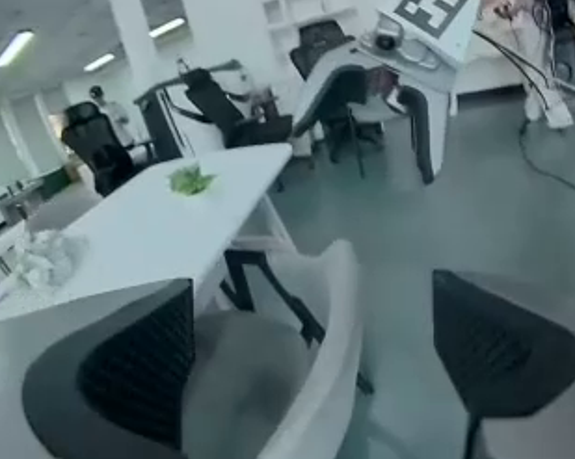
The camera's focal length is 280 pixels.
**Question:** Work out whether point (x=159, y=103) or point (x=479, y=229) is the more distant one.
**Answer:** point (x=159, y=103)

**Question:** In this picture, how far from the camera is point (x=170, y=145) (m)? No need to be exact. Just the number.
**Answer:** 2.5

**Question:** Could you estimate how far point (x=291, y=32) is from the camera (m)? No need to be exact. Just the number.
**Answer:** 2.6

